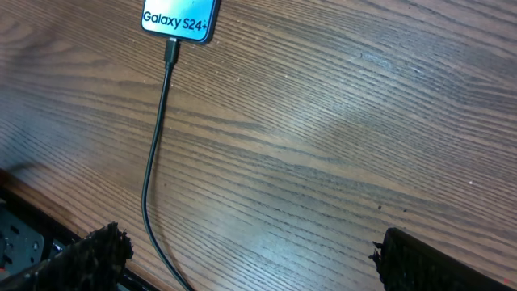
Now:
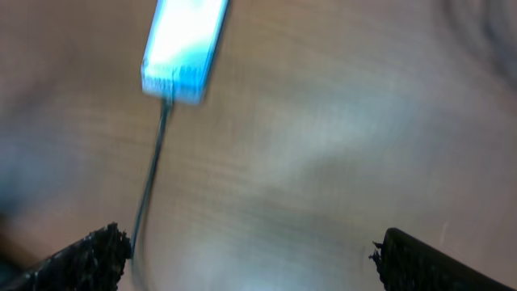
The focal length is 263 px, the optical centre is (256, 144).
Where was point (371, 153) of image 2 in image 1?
[395, 106]
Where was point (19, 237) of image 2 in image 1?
[36, 196]
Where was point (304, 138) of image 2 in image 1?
[321, 91]
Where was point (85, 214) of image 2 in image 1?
[95, 174]
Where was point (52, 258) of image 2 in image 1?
on the gripper
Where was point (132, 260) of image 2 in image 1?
[143, 219]
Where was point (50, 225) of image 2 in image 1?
[63, 185]
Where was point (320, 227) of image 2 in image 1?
[335, 187]
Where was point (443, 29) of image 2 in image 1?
out of view
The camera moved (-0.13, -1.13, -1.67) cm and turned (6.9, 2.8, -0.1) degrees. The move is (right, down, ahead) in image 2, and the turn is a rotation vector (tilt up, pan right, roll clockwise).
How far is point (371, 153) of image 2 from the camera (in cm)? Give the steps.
Same point in image 1: (395, 106)
Lens distortion: small
Corrected for the turn = (395, 106) rotated by (-6.9, -2.8, 0.1) degrees = (378, 139)
Shift in y = 139 − 153 = -14 px
Pixels from centre = 139 − 144 = -5 px
Depth = (focal length × move down − pixels from centre × move ahead) / shift = (263 × (-1.13) − (-5) × (-1.67)) / (-14) = (-297.19 − 8.35) / (-14) = -305.54 / (-14) = 21.8 cm
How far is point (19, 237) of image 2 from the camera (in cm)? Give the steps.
Same point in image 1: (36, 196)
Lens distortion: small
Corrected for the turn = (36, 196) rotated by (-6.9, -2.8, 0.1) degrees = (5, 233)
Shift in x = 5 − 19 = -14 px
Pixels from centre = 5 − 256 = -251 px
Depth = (focal length × move right − pixels from centre × move ahead) / shift = (263 × (-0.13) − (-251) × (-1.67)) / (-14) = (-34.19 − 419.17) / (-14) = -453.36 / (-14) = 32.4 cm
